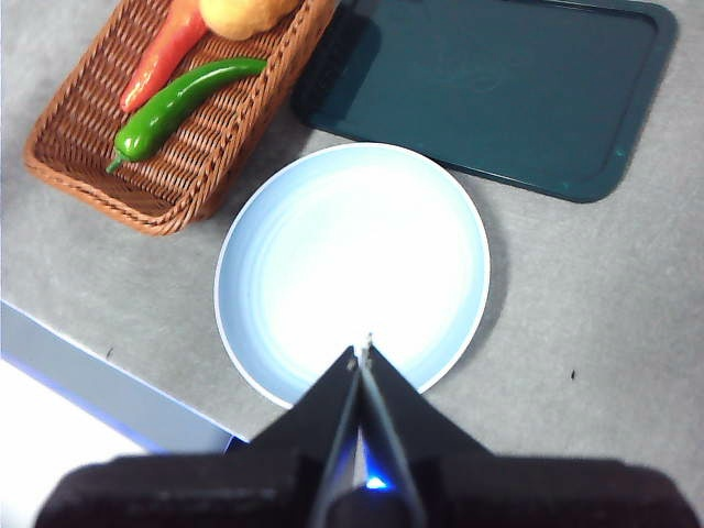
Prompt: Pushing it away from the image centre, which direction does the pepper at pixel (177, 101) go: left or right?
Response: left

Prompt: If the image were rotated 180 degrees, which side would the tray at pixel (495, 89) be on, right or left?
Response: left

